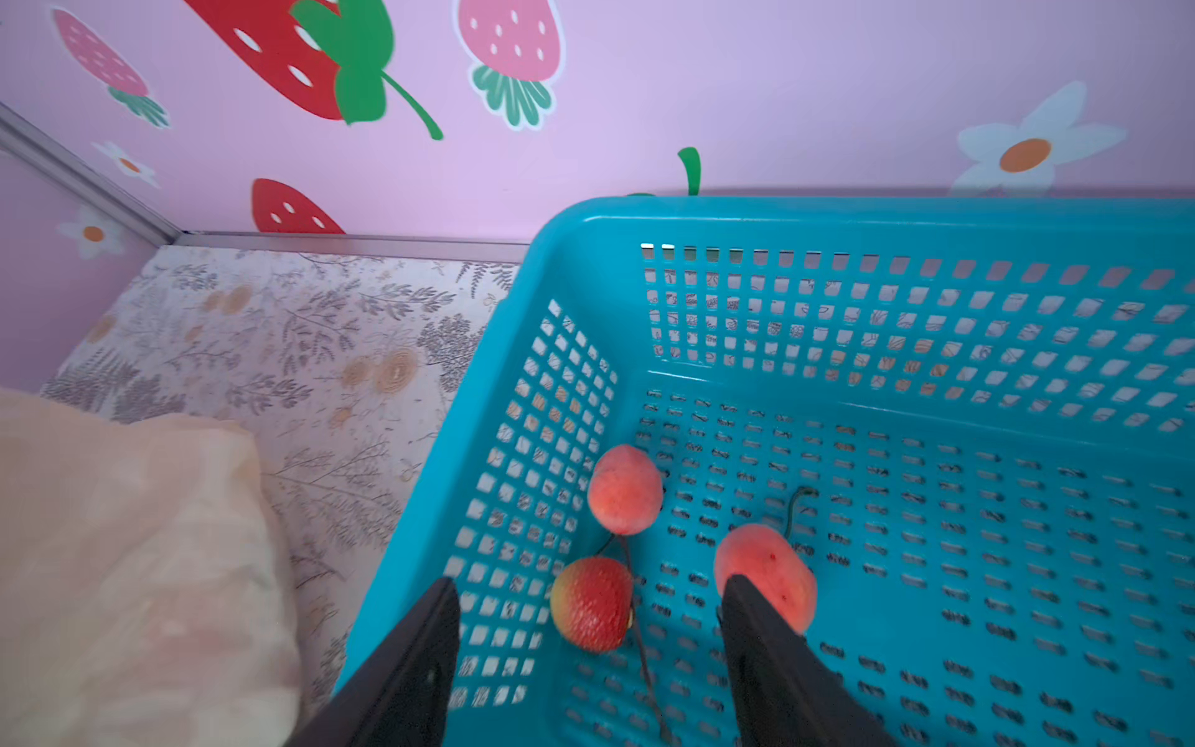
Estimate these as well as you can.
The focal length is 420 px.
What's the actual width across the red strawberry seen at [592, 601]?
4 centimeters
Which of these two is further from the camera: the blue basket seen at [906, 220], the red strawberry seen at [592, 601]?
the red strawberry
